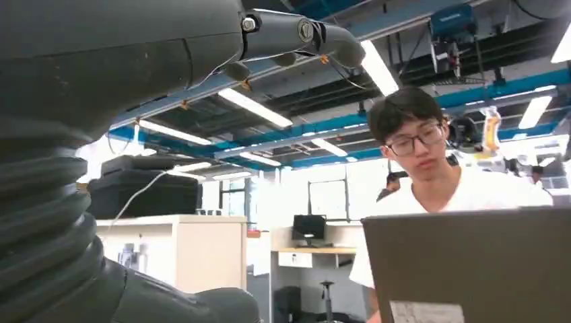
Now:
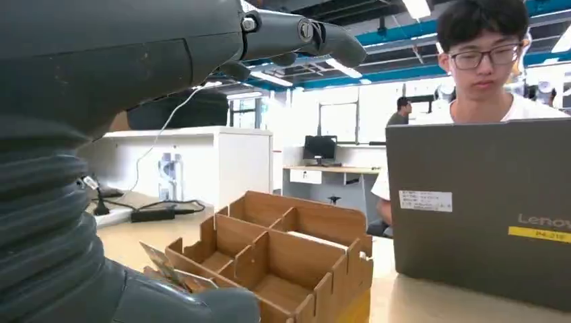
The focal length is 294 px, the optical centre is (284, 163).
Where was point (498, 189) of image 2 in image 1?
[527, 303]
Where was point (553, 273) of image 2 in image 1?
out of view
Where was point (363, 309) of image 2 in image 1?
out of view
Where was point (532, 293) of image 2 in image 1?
out of view
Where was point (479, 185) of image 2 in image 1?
[497, 296]
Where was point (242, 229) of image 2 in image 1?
out of view
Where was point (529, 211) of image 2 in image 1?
out of view
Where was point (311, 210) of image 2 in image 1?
out of view
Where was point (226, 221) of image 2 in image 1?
out of view
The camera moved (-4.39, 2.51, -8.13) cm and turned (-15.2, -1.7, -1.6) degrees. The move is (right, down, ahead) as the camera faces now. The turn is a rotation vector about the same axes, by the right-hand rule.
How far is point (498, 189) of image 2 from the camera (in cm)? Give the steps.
Same point in image 1: (527, 303)
Lens distortion: small
Without the rotation = (527, 303) rotated by (15.2, 1.7, 1.6) degrees = (517, 225)
Parallax in y = 225 - 189 = 36 px
Pixels from centre = 225 - 163 = 62 px
Depth = (focal length * move down - pixels from centre * move ahead) / parallax = (294 * 2.51 - 62 * (-8.13)) / 36 = (737.94 - (-504.06)) / 36 = 1242 / 36 = 34.5 cm
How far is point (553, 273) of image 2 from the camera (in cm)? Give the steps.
Same point in image 1: out of view, so can't triangulate
Depth by eye: about 34.2 cm
